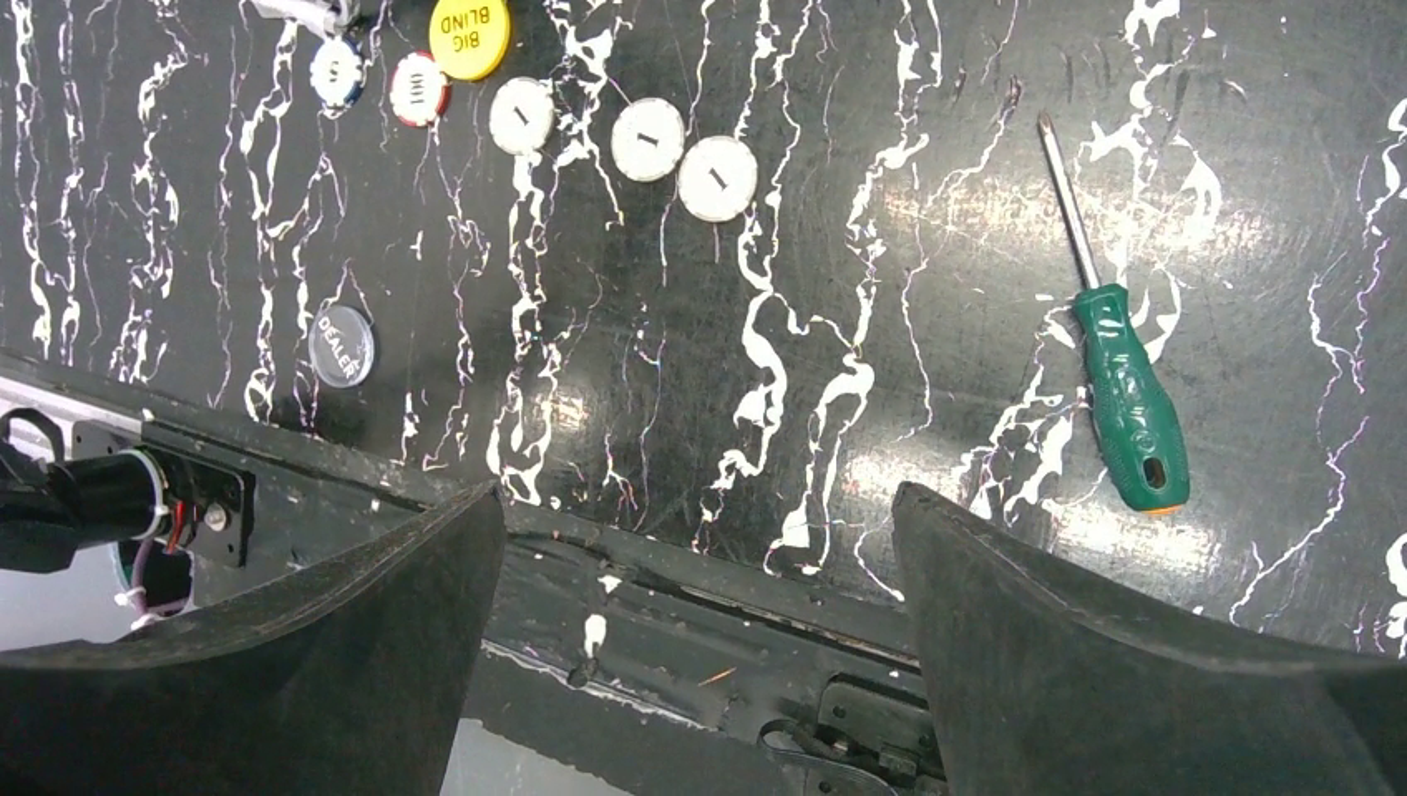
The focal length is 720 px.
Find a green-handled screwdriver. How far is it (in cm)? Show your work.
Pixel: (1120, 373)
Edges: (1043, 116), (1161, 511)
Size in pixels = sqrt((1161 - 1043)^2 + (511 - 116)^2) = 412 px
Actual size: about 16.0 cm
Depth = focal length * actual size / size in pixels = 720 * 16.0 / 412 = 28.0 cm
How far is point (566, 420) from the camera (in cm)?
38.8
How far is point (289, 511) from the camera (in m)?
0.485
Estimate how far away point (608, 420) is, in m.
0.378
